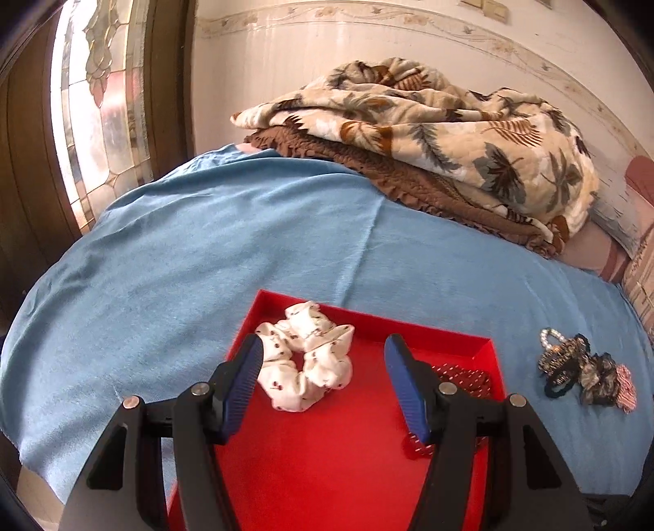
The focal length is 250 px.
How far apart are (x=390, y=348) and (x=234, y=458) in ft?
0.444

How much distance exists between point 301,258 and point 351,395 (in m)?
0.183

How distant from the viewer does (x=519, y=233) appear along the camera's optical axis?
45.0 centimetres

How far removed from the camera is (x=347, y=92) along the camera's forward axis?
505 millimetres

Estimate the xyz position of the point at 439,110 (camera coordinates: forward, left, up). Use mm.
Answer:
(421, -250, 357)

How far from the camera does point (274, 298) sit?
21.7cm

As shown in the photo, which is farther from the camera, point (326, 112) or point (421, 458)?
point (326, 112)

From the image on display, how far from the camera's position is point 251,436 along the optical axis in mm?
149

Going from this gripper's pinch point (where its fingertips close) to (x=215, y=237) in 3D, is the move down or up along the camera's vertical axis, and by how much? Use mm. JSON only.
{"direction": "up", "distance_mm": 85}

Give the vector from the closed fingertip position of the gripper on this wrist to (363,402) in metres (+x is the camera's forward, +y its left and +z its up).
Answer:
(0.053, -0.031, -0.070)

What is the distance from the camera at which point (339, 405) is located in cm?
17.9

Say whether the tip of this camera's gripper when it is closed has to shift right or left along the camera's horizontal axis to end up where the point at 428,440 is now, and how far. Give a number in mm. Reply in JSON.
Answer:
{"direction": "right", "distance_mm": 32}

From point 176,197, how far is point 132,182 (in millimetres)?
521

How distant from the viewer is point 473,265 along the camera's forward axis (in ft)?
1.185

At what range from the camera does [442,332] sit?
209mm

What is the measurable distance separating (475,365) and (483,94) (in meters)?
0.808

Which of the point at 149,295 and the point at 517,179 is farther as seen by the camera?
the point at 517,179

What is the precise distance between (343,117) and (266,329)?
19.65 inches

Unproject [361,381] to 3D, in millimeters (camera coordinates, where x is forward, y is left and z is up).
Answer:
(198, -31, -91)

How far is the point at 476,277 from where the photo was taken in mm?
339

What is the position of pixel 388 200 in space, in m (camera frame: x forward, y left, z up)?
(0.492, -0.130, 0.151)

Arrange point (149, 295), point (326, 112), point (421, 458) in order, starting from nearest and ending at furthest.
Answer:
point (421, 458) → point (149, 295) → point (326, 112)

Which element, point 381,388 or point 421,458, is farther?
point 381,388

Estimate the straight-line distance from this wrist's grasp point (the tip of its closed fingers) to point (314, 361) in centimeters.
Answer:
4.5

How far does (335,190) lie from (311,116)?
0.212 meters

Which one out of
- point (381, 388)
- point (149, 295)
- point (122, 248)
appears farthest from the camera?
point (122, 248)

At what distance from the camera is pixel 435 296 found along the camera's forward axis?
0.296m
